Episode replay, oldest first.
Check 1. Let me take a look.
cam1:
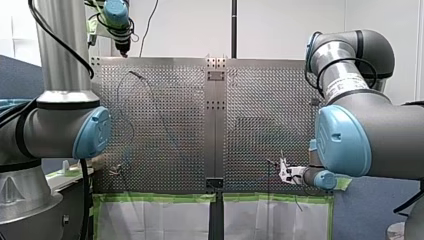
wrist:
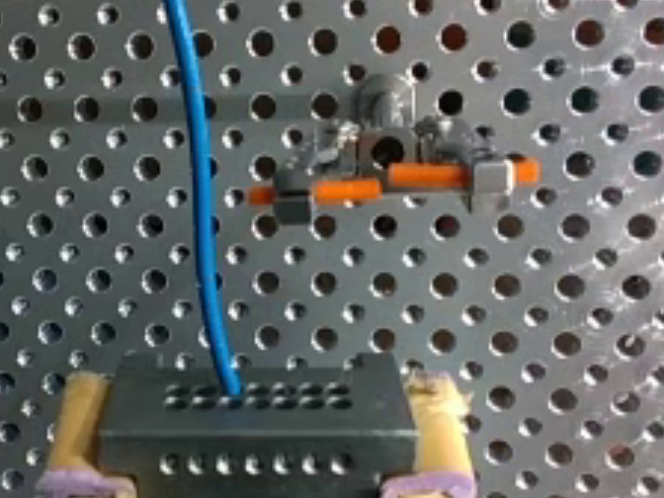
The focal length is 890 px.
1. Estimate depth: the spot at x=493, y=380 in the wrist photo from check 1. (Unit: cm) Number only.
30.9
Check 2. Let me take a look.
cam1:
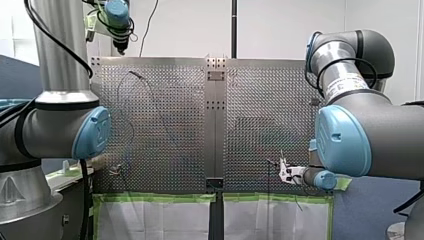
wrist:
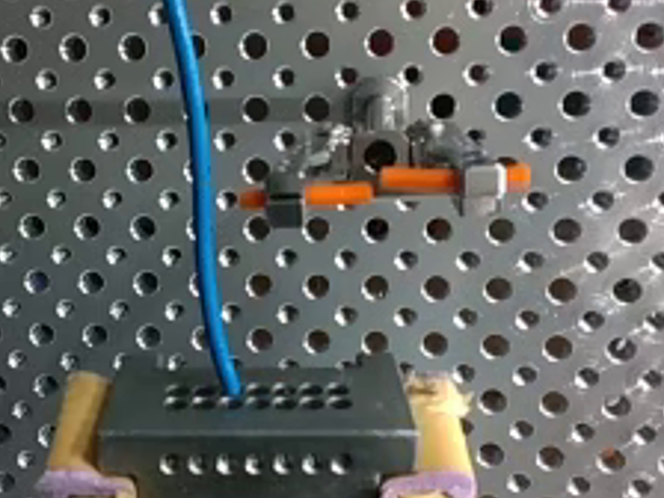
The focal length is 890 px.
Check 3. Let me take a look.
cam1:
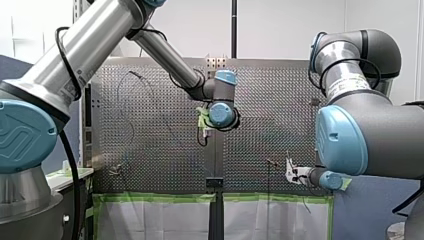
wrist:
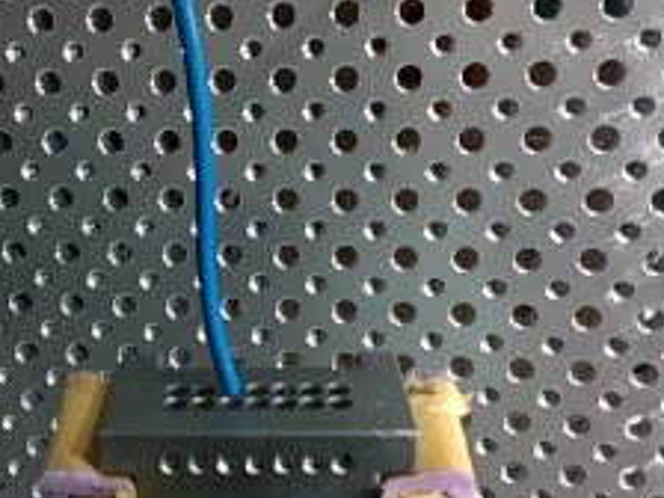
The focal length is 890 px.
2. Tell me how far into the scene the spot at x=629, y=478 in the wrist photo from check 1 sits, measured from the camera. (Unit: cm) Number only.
31.5
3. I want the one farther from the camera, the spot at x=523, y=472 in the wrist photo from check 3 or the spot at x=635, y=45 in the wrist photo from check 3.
spot at x=523, y=472 in the wrist photo from check 3
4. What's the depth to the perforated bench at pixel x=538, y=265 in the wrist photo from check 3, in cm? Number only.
30.3
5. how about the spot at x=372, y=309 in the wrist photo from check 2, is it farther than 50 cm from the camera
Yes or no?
no
